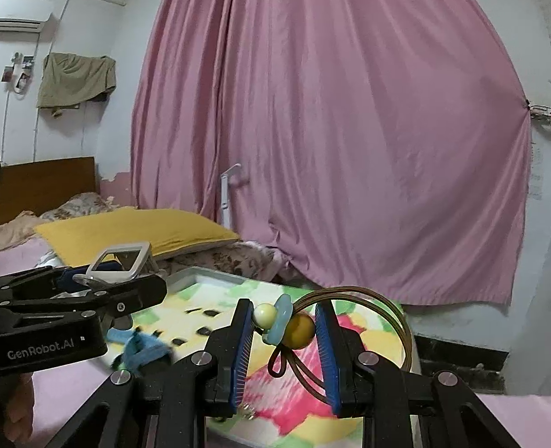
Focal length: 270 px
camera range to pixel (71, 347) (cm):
8
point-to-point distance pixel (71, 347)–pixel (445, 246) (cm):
128
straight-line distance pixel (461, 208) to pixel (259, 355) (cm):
110
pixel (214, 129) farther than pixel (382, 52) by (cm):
45
